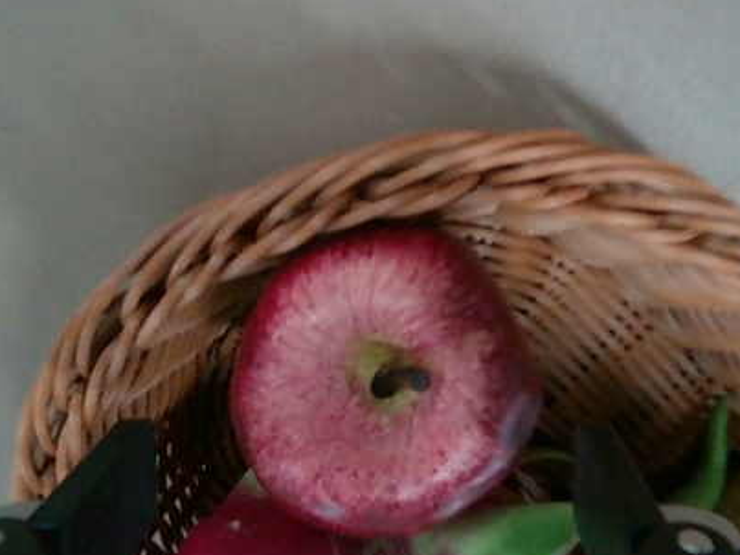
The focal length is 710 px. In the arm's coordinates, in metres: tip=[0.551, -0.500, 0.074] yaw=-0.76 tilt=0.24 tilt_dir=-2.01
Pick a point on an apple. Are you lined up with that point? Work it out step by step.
Apple: at (382, 379)
Going straight down, the gripper lands at: (365, 462)
Offset right in the image ≈ 0.005 m
Offset up in the image ≈ 0.024 m
Image right, in the arm's axes = (cos(yaw), sin(yaw)) = (cos(-0.76), sin(-0.76)) = (0.725, -0.689)
Image up, in the arm's axes = (-sin(yaw), cos(yaw)) = (0.689, 0.725)
Move = offset right × image right + offset up × image up = 0.005 × (0.725, -0.689) + 0.024 × (0.689, 0.725) = (0.020, 0.014) m
Goal = tip + move = (0.551, -0.500) + (0.020, 0.014) = (0.571, -0.486) m
Length of the move = √(0.020² + 0.014²) = 0.024 m
Lined up (within 0.02 m)? 0.024 ≥ 0.02, so no
